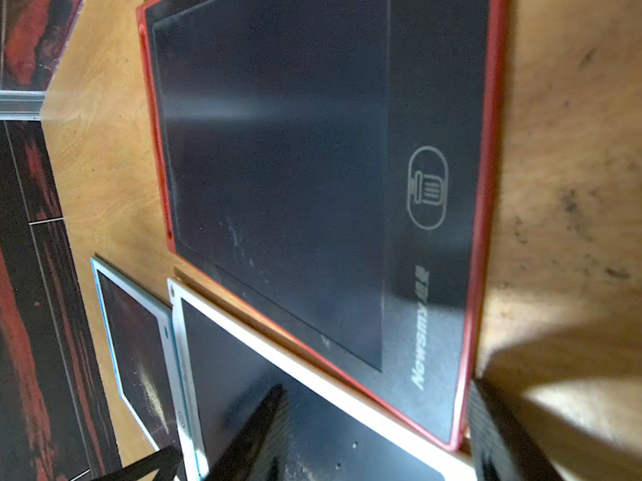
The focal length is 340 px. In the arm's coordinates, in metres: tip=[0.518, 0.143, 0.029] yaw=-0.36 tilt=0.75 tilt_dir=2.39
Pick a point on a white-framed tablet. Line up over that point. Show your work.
White-framed tablet: at (359, 447)
Spot straight below the gripper: (407, 368)
Error right in the picture ≈ -0.021 m
Error up in the picture ≈ -0.042 m
Picture right, in the arm's axes = (cos(yaw), sin(yaw)) = (cos(-0.36), sin(-0.36)) = (0.936, -0.352)
Picture up, in the arm's axes = (-sin(yaw), cos(yaw)) = (0.352, 0.936)
Move = error right × picture right + error up × picture up = -0.021 × (0.936, -0.352) + (-0.042) × (0.352, 0.936) = (-0.034, -0.032) m
New position = tip + move = (0.518, 0.143) + (-0.034, -0.032) = (0.484, 0.111) m
Length of the move = √((-0.034)² + (-0.032)²) = 0.047 m
Already lined up (within 0.02 m)? 0.047 ≥ 0.02, so no
